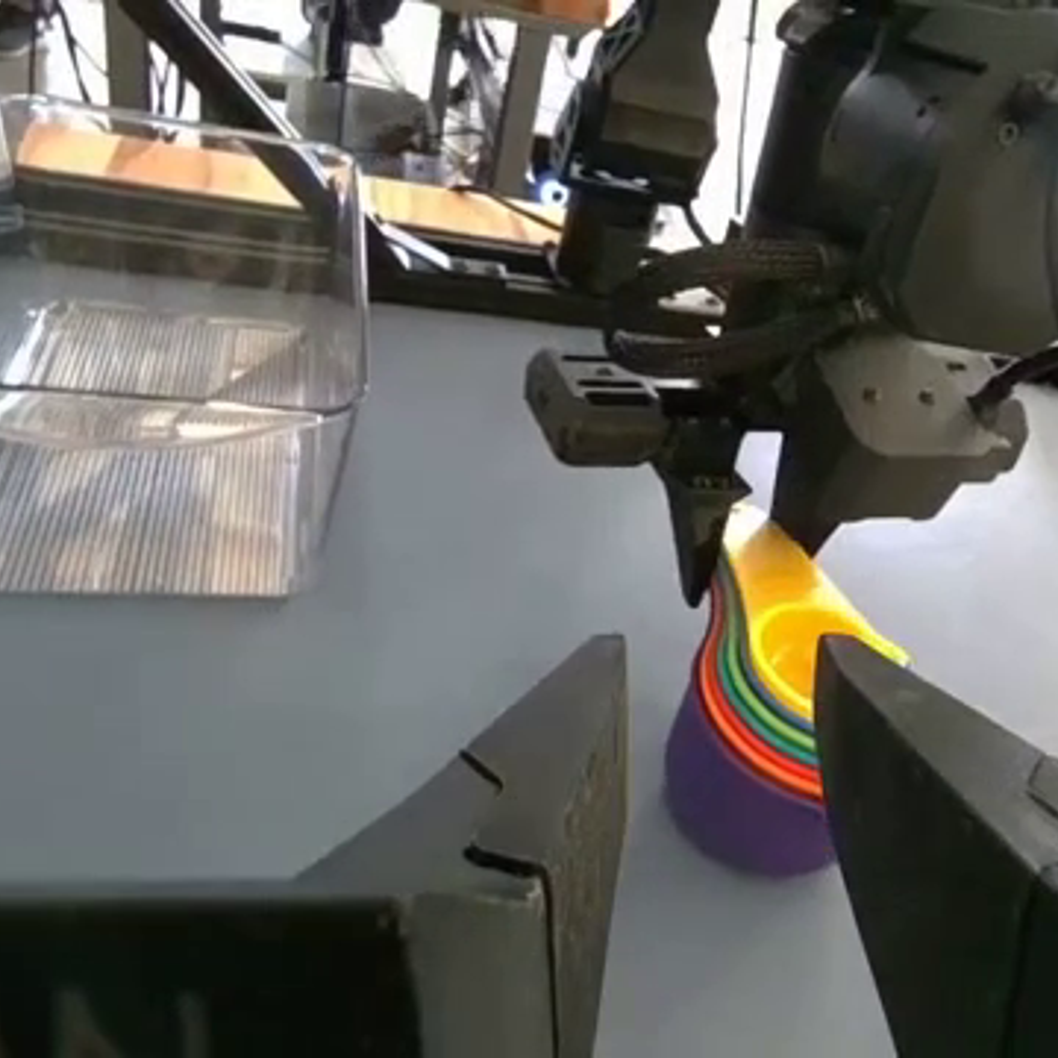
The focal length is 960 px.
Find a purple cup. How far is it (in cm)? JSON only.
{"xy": [753, 824], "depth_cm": 31.4}
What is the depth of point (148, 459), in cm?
30.7
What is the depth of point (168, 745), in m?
0.31
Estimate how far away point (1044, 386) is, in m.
0.73
